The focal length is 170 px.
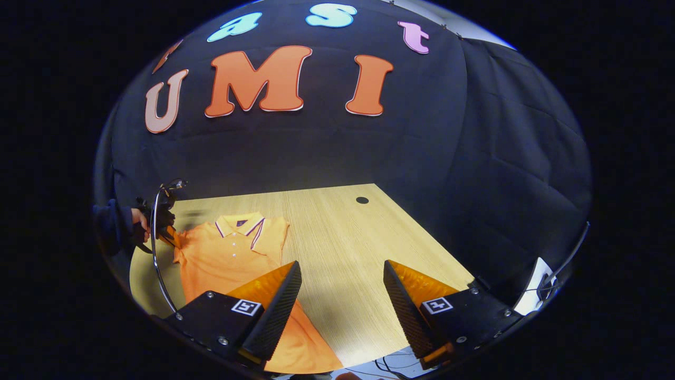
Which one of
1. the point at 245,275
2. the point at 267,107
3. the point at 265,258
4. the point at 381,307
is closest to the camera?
the point at 381,307

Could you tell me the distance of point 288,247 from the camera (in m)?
0.423

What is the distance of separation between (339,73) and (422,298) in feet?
2.135

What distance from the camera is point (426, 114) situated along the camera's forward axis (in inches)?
24.40

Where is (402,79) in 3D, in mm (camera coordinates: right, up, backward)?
(250, 520, -488)

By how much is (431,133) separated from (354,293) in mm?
818

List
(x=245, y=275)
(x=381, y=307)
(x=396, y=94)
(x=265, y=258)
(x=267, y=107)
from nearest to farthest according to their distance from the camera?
(x=381, y=307) < (x=245, y=275) < (x=265, y=258) < (x=267, y=107) < (x=396, y=94)

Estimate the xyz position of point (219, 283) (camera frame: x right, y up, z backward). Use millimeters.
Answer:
(-276, -233, -262)

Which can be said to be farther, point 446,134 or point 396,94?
point 446,134

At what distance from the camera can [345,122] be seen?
56.9 centimetres

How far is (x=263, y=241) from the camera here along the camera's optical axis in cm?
41.2

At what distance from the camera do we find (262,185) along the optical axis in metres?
0.644

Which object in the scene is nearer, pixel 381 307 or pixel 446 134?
pixel 381 307

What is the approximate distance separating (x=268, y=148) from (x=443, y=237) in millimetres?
983

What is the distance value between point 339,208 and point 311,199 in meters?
0.123

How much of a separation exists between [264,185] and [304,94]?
16.75 inches

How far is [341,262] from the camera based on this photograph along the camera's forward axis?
1.288 feet

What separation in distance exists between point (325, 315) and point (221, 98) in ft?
2.427

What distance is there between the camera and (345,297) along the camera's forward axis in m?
0.299

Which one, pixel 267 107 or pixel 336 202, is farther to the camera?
pixel 336 202

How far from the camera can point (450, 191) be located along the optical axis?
72.1 centimetres

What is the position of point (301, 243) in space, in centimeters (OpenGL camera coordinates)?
(-10.3, -15.3, -44.1)

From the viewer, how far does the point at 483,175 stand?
54.8 centimetres
